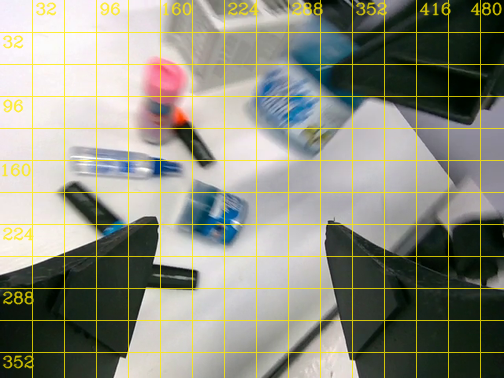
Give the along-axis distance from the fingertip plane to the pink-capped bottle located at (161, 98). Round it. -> 0.22 m
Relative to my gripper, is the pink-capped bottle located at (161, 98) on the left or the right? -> Left
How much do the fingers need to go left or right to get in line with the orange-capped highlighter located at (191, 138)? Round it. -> Left 0.08 m
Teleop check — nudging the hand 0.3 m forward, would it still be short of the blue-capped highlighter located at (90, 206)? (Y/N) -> N
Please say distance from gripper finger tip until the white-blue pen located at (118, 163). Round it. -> 0.28 m
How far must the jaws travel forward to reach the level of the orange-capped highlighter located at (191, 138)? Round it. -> 0.26 m
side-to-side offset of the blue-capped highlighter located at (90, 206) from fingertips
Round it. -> Left 0.18 m
